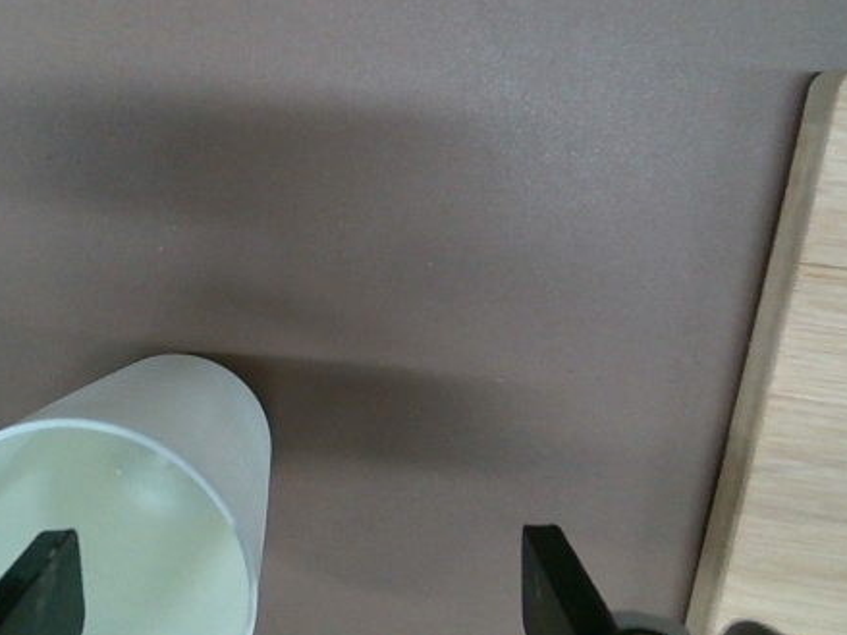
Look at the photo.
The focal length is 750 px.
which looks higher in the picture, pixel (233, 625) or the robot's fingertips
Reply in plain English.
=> The robot's fingertips are higher in the picture.
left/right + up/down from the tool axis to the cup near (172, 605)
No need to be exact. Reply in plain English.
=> Translate 3 cm to the left and 3 cm down.
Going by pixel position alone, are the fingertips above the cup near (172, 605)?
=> Yes.
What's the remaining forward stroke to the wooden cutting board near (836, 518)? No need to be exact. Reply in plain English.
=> It's 4 cm.
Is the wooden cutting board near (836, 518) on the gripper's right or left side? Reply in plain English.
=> Easy: right.
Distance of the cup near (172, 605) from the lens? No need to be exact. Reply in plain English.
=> Roughly 19 cm from the viewpoint.
